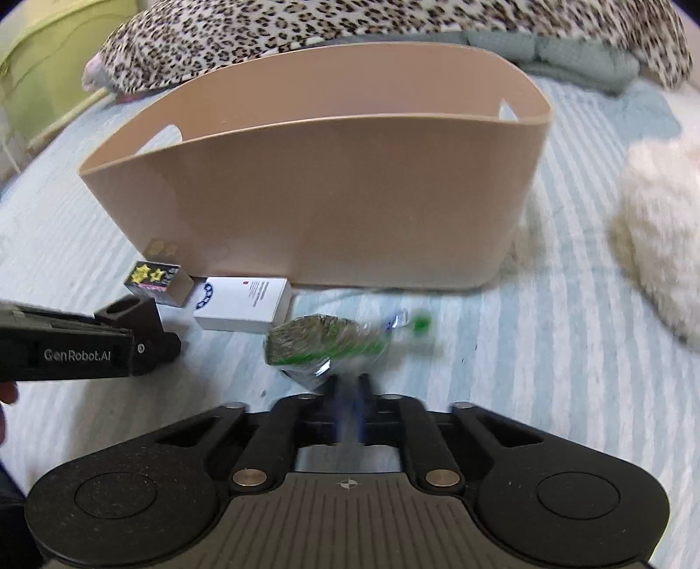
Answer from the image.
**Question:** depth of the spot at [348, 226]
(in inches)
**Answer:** 6.1 in.

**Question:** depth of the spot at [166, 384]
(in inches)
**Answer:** 7.1 in.

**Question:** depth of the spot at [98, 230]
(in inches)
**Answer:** 11.4 in.

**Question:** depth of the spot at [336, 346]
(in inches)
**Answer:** 5.0 in.

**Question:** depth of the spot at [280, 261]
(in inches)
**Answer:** 7.4 in.

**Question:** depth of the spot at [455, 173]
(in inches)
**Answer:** 4.7 in.

